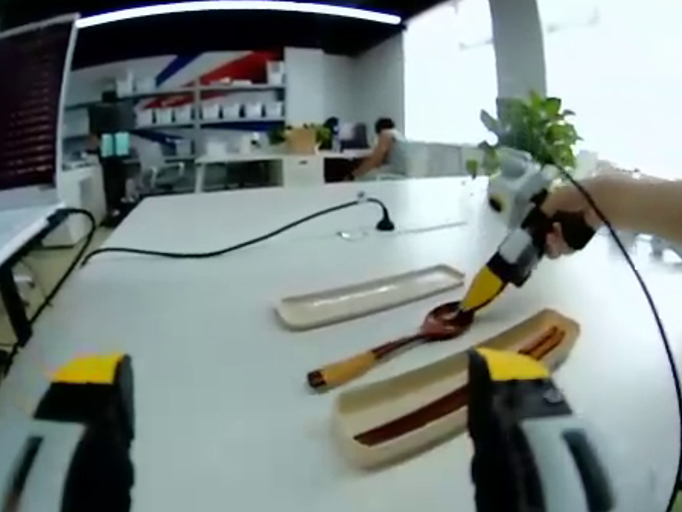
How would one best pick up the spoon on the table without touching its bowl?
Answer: It would be best to grasp it by the light-coloured end of its handle.
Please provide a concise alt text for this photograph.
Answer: A yellow-tipped hand-held gripper reaches for a wooden spoon lying between two long trays on a white table.
How far does the camera sit from the spot at [288, 378]? Answer in centimeters. Roughly is fine. Return JSON.
Answer: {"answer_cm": 23}
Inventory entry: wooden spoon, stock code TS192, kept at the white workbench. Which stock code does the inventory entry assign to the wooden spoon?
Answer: The stock code assigned to the wooden spoon is TS192.
What distance is the spot at [168, 337] from the camera at? Answer in centimeters. Roughly is fine. Return JSON.
Answer: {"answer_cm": 26}
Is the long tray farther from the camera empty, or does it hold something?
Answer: The farther tray appears to be empty.
Need the farther of the spot at [487, 41] and the case @ [454, 387] from the camera. Return JSON.
Answer: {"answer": "spot at [487, 41]"}
